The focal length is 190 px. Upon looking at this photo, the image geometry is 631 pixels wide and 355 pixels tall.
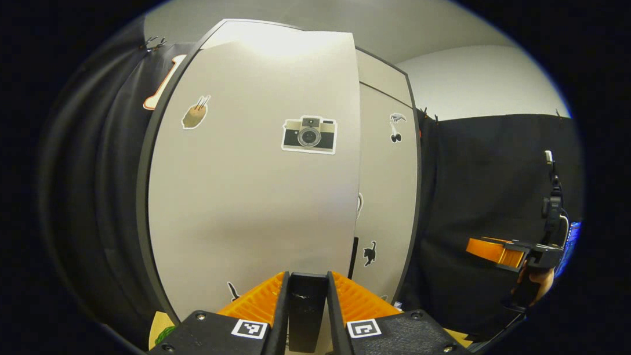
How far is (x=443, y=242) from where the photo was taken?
3.042 ft

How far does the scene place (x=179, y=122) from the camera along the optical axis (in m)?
0.176

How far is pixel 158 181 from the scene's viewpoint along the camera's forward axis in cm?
16.3

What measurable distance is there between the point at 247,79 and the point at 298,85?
68mm

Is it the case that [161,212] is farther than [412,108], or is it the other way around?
[412,108]

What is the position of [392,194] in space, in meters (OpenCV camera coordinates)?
(0.151, 0.036, 0.341)

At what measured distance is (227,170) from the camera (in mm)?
179

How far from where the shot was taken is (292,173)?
187mm

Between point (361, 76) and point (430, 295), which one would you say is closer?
point (361, 76)

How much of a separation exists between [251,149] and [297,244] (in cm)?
12.2

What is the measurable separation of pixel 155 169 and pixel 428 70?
2302 mm

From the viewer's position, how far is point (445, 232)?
938mm

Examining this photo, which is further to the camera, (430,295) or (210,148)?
(430,295)

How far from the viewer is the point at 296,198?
0.603ft

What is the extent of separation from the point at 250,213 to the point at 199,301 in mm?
164

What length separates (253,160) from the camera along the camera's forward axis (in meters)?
0.184

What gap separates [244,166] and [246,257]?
11.0 centimetres

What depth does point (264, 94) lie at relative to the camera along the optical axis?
19.5 centimetres

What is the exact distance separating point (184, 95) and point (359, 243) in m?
0.382

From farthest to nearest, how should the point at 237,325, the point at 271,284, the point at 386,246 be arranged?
the point at 386,246 > the point at 271,284 > the point at 237,325

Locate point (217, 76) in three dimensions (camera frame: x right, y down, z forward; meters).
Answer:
(-0.128, -0.158, 0.190)

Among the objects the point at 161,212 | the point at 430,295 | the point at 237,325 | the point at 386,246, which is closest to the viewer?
the point at 237,325

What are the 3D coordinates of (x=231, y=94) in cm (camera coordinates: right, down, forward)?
(-10.0, -11.8, 19.0)
